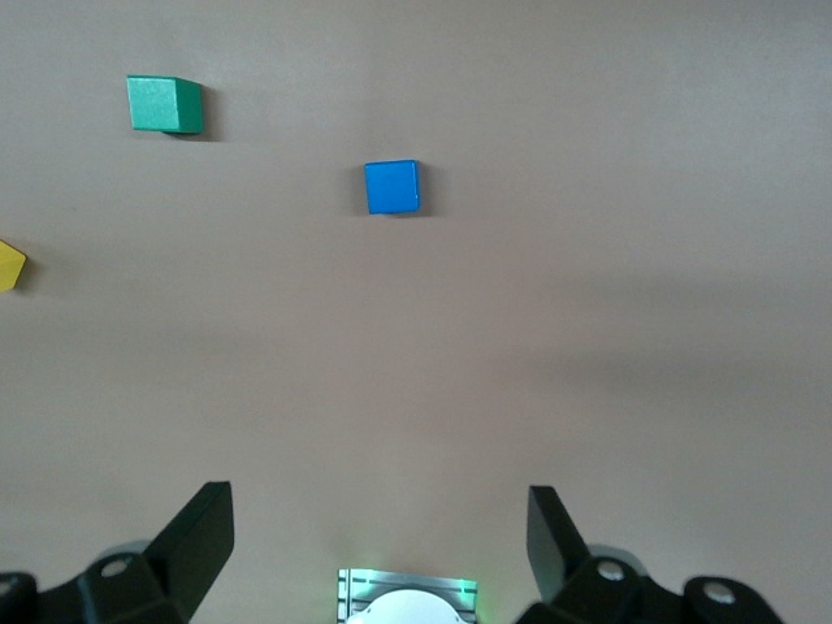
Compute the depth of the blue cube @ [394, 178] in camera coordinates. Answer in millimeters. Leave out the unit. 494
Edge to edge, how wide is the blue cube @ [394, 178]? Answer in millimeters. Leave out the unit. 51
